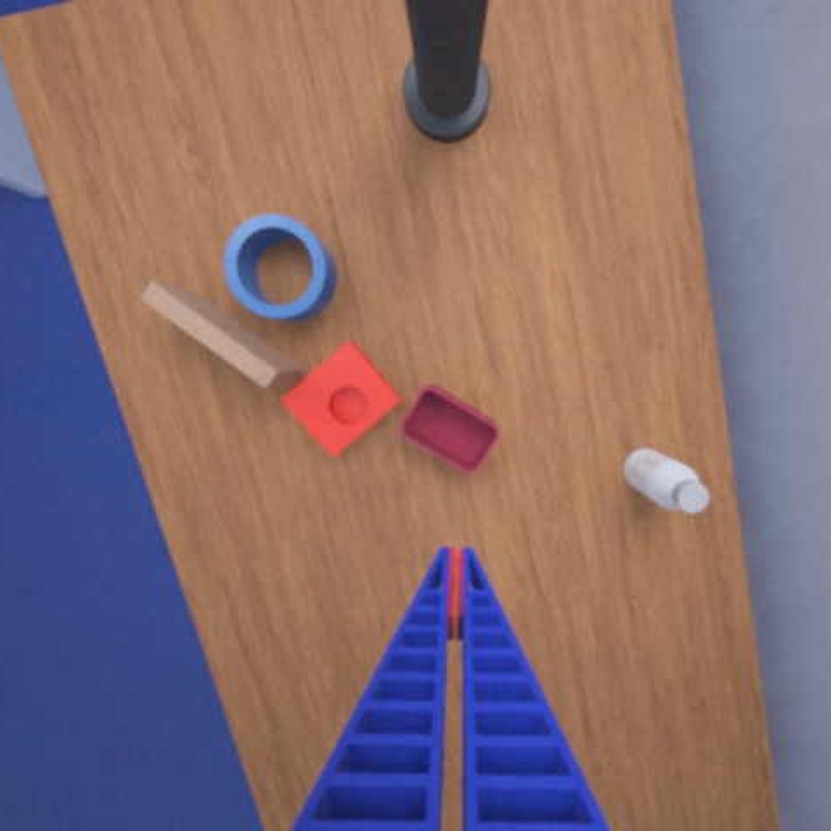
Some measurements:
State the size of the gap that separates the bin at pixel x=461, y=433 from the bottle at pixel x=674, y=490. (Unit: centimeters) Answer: 16.3
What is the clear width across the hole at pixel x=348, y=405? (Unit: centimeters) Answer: 4.3
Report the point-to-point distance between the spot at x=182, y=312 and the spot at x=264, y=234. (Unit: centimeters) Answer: 11.2
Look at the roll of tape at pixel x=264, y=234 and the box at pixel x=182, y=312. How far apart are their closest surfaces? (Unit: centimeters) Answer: 2.8
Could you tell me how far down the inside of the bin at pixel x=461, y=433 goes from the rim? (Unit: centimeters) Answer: 4.3
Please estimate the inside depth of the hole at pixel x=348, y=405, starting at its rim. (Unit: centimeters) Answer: 1.8
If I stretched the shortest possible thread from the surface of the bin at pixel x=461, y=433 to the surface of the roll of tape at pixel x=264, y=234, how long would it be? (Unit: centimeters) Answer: 14.0
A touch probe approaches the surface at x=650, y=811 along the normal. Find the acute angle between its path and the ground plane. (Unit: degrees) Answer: 90
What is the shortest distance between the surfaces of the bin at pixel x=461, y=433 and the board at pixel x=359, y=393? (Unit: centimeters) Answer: 1.4
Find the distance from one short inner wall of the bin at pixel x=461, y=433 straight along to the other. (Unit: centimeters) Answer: 9.2
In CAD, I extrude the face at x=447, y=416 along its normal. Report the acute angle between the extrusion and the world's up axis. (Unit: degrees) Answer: 0
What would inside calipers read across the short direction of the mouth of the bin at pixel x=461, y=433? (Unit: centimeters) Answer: 5.6
